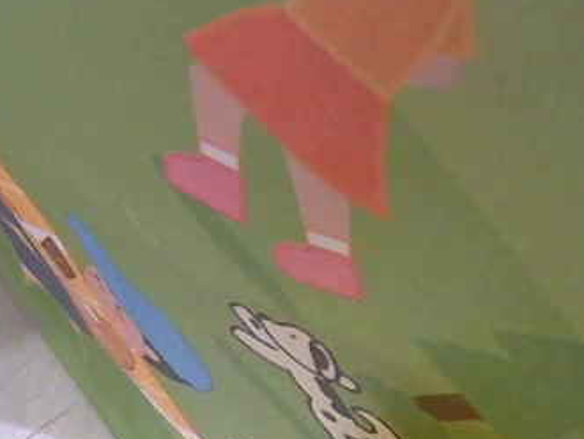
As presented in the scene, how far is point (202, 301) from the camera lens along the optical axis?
107 millimetres

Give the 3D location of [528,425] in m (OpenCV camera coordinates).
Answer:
(0.022, 0.019, 0.067)

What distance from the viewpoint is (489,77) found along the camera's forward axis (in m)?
0.052

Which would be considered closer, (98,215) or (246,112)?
(246,112)

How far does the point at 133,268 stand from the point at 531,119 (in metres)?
0.081

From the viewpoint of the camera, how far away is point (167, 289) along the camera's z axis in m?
0.114

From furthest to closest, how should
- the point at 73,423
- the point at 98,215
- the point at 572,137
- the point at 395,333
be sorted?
1. the point at 73,423
2. the point at 98,215
3. the point at 395,333
4. the point at 572,137

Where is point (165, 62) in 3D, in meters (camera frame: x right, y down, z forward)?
(-0.014, -0.017, 0.077)

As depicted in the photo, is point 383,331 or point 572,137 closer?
point 572,137

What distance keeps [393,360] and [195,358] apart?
5.6 cm

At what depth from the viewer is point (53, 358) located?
0.185 m

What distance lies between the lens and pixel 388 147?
0.063 meters

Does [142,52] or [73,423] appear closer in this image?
[142,52]

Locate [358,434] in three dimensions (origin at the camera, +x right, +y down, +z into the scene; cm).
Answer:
(0.9, 3.0, 9.7)

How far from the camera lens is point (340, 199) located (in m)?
0.069

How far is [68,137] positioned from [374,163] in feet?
0.195

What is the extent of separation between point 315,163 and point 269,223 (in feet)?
0.045

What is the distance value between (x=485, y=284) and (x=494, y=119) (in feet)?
0.045

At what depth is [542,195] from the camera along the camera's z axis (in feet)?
0.164

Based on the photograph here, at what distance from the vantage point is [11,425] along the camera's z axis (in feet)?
0.577

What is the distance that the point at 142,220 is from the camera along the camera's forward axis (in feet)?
0.344

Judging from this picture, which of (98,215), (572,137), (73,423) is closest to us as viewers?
(572,137)
